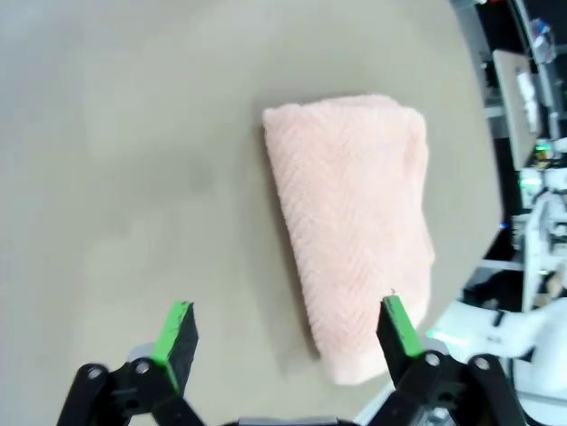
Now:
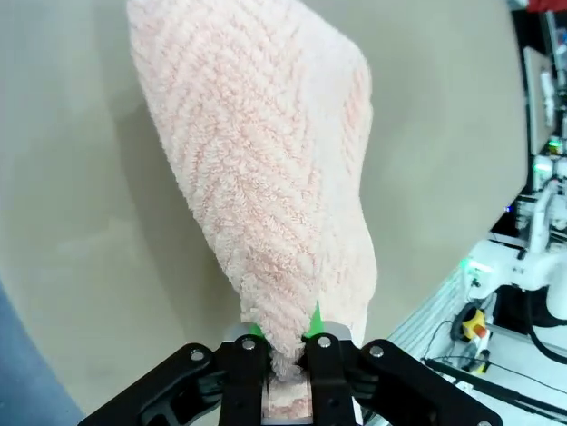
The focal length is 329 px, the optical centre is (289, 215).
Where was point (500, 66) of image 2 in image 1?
[438, 96]
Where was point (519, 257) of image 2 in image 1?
[496, 323]
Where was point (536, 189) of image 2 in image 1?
[525, 207]
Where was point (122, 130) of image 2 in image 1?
out of view
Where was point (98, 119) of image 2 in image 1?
out of view
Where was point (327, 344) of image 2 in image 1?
on the gripper
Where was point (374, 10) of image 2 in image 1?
[109, 124]
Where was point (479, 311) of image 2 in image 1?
hidden
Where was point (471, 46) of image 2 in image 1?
[371, 88]
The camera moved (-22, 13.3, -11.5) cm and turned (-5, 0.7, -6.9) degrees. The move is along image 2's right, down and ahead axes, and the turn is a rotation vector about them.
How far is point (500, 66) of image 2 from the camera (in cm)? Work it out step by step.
Match in image 1: (438, 96)
Lens distortion: too large to triangulate
Depth ~ 61.8 cm
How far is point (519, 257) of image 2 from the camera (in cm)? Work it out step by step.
Match in image 1: (496, 323)
Lens distortion: too large to triangulate
Depth ~ 79.6 cm
